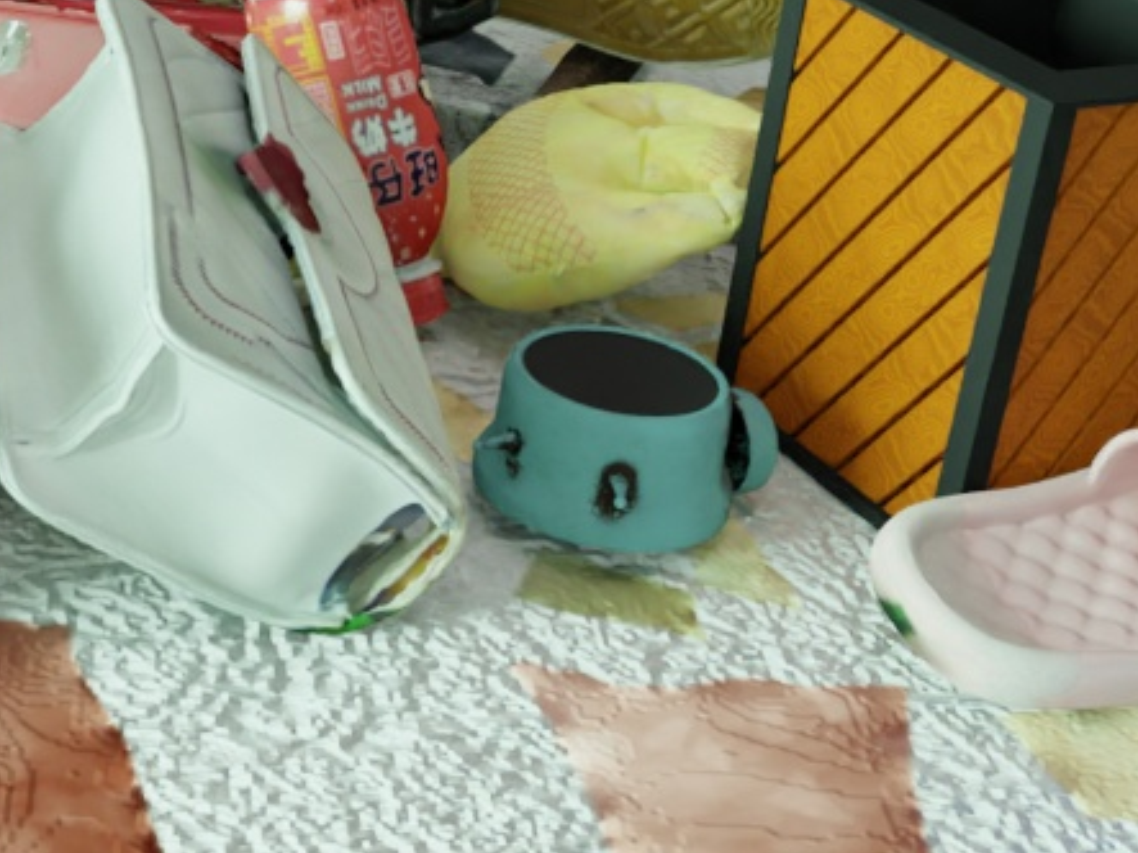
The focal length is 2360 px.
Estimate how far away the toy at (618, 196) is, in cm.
94.8
